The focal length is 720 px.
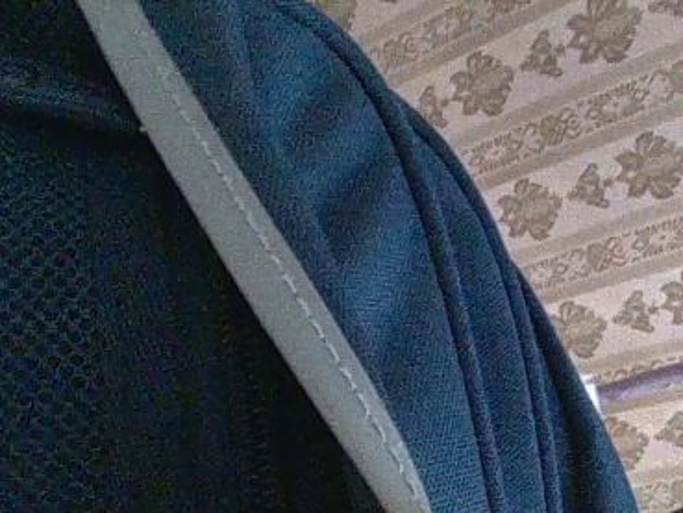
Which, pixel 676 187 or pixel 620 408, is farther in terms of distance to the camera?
pixel 620 408

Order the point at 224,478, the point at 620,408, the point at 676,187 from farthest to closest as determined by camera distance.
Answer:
the point at 620,408
the point at 676,187
the point at 224,478

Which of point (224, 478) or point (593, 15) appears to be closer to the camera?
point (224, 478)

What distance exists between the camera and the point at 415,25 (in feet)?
2.55

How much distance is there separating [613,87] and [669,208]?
0.13 metres

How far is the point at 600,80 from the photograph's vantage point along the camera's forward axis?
0.70m

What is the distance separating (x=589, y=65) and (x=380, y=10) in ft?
0.77

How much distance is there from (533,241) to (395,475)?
721 mm

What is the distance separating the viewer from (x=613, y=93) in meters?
0.69

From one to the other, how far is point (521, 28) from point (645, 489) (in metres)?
0.52

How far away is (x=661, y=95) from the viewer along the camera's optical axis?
0.67 metres

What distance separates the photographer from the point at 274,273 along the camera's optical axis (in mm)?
85

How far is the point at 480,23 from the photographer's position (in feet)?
2.44

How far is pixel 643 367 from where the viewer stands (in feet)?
2.43

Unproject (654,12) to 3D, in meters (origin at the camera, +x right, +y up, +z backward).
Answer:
(0.293, 0.229, -0.658)

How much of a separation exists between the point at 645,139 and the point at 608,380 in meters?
0.26

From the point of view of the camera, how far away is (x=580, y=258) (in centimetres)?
74.6

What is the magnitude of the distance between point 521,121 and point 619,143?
103 millimetres

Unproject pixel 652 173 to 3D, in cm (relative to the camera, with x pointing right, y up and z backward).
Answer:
(30.8, 8.3, -69.1)

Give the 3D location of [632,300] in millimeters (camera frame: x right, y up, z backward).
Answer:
(306, -46, -730)

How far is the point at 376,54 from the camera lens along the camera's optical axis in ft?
2.66

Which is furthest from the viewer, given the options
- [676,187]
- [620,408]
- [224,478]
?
[620,408]
